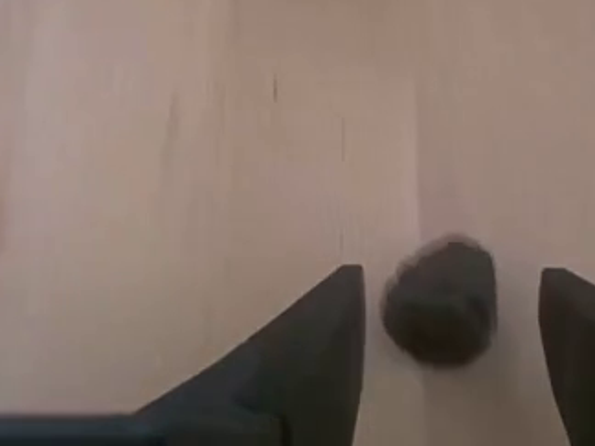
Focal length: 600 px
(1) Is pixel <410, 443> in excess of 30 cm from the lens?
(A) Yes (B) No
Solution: B
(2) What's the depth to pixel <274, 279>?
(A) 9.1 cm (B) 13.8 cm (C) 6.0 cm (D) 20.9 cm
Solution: B
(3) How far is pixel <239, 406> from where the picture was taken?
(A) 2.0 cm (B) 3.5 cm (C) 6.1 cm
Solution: C
